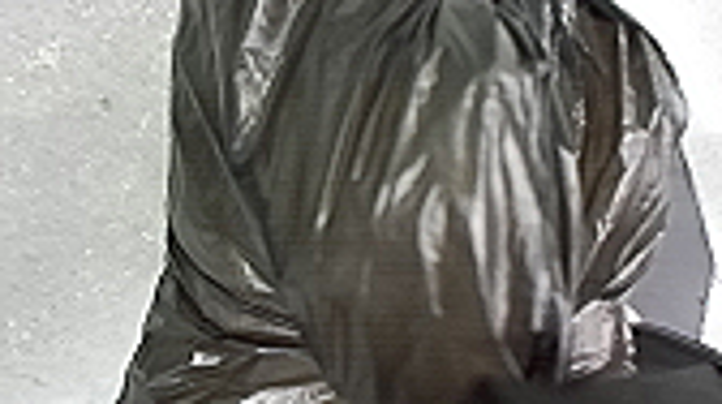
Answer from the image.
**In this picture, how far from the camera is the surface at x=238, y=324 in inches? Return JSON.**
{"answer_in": 5.7}

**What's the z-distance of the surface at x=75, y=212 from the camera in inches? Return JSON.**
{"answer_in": 19.9}

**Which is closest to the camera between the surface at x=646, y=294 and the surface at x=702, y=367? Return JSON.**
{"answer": "surface at x=702, y=367"}

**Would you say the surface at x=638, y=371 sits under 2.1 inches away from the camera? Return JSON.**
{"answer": false}

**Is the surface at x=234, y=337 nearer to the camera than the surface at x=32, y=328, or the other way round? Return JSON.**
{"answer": "surface at x=234, y=337"}

